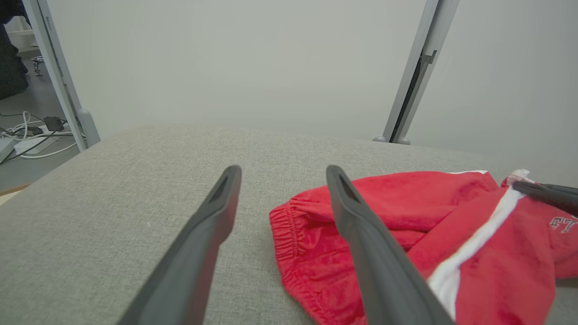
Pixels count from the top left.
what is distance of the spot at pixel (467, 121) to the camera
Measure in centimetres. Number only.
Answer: 67.6
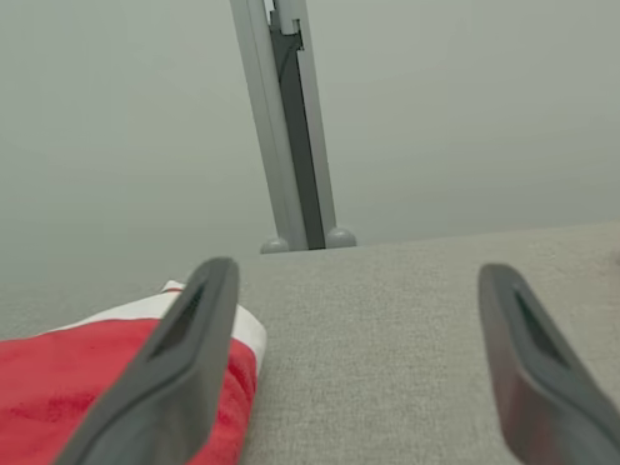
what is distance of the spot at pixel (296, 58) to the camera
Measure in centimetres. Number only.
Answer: 72.0
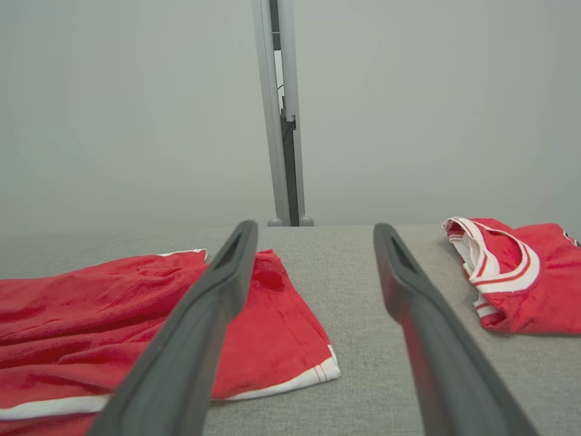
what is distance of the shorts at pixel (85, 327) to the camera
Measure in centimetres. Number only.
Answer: 24.5
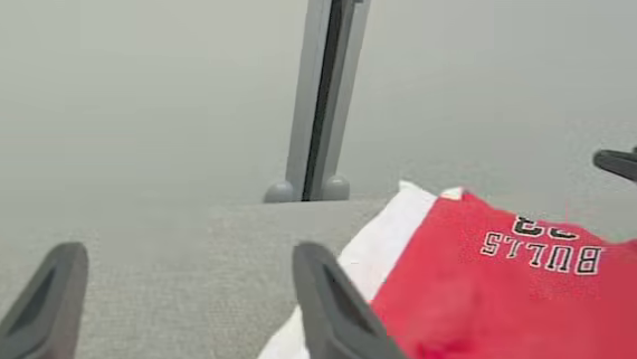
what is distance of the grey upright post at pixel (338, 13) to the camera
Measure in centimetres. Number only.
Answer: 70.5
